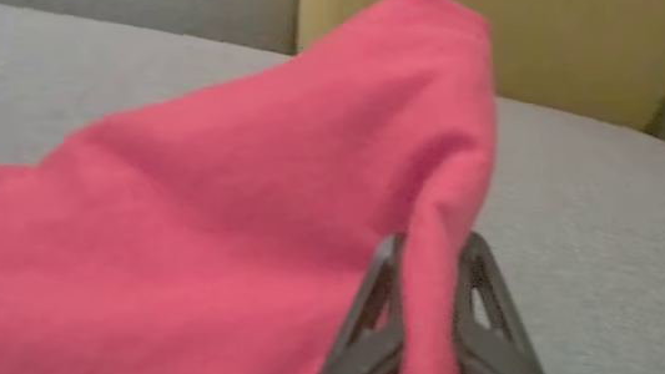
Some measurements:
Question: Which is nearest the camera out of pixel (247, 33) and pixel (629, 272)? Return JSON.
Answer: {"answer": "pixel (629, 272)"}

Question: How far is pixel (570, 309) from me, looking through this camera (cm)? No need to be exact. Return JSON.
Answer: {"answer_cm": 23}

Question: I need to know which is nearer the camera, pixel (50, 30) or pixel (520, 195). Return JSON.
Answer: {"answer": "pixel (520, 195)"}

